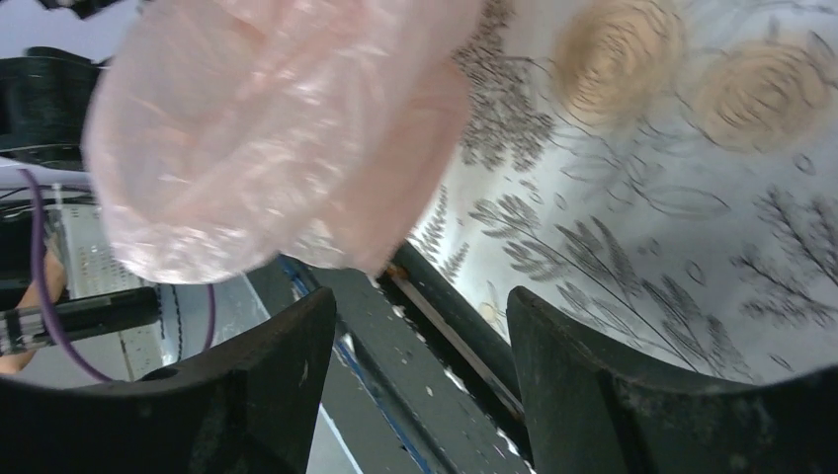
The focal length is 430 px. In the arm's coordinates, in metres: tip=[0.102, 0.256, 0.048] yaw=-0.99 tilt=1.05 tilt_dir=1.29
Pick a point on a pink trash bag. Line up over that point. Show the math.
Pink trash bag: pixel (254, 98)
Spot straight below the gripper: (496, 276)
Gap right in the picture ≈ -0.033 m
Gap up in the picture ≈ 0.066 m
Picture right, in the arm's axes = (cos(yaw), sin(yaw)) = (cos(-0.99), sin(-0.99)) = (0.549, -0.836)
Picture up, in the arm's axes = (-sin(yaw), cos(yaw)) = (0.836, 0.549)
Move = gap right * picture right + gap up * picture up = -0.033 * (0.549, -0.836) + 0.066 * (0.836, 0.549) = (0.037, 0.064) m
New position = tip + move = (0.102, 0.256) + (0.037, 0.064) = (0.139, 0.320) m
Distance to move = sqrt(0.037^2 + 0.064^2) = 0.074 m
Already lined up (within 0.02 m)? 0.074 >= 0.02, so no
